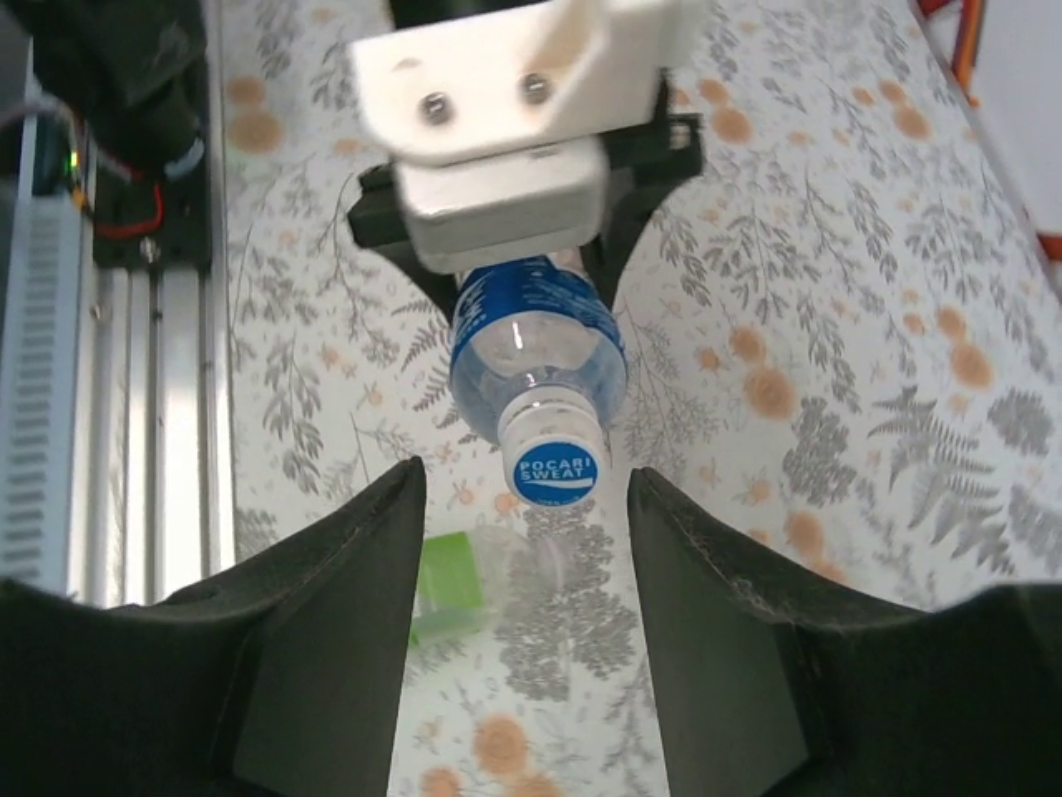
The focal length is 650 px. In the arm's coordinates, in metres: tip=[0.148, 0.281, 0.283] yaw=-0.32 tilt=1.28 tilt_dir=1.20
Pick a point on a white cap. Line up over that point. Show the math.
White cap: pixel (555, 455)
Spot straight below the gripper: (450, 591)
Error right in the image: about 0.013 m
Error up in the image: about 0.015 m
Image right, in the arm's axes = (cos(yaw), sin(yaw)) = (cos(-0.32), sin(-0.32)) = (0.949, -0.315)
Image up, in the arm's axes = (-sin(yaw), cos(yaw)) = (0.315, 0.949)
Move = error right * image right + error up * image up = 0.013 * (0.949, -0.315) + 0.015 * (0.315, 0.949) = (0.017, 0.010) m
New position = tip + move = (0.148, 0.281) + (0.017, 0.010) = (0.165, 0.291) m
Distance to move = sqrt(0.017^2 + 0.010^2) = 0.01972 m
Lined up already (within 0.02 m)? 0.01972 < 0.02, so yes
